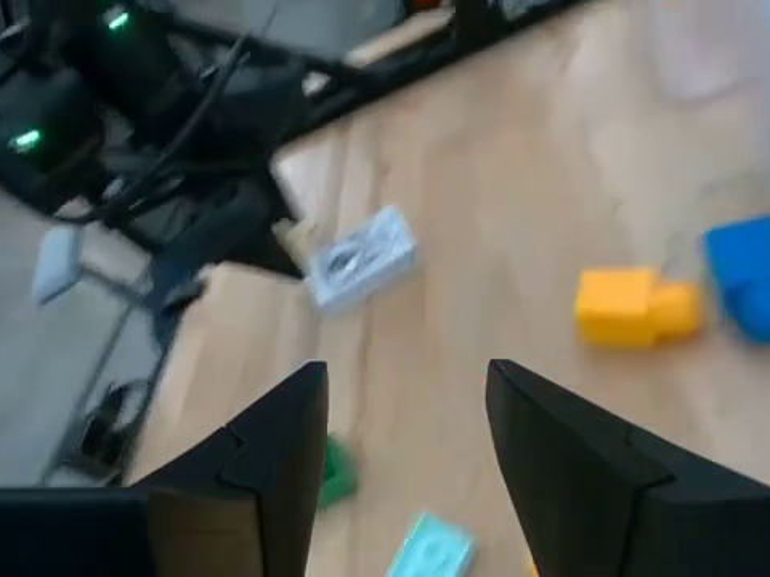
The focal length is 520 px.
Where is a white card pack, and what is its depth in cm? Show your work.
Pixel: (372, 257)
Edge pixels: (314, 292), (410, 231)
Apparent size = sqrt((410 - 314)**2 + (292 - 231)**2) = 114 px
Physical size ~ 9.5 cm
Distance from the camera = focal length * physical size / apparent size = 520 * 9.5 / 114 = 43.3 cm
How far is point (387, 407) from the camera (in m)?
0.344
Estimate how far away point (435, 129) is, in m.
0.526
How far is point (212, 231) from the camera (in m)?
0.303
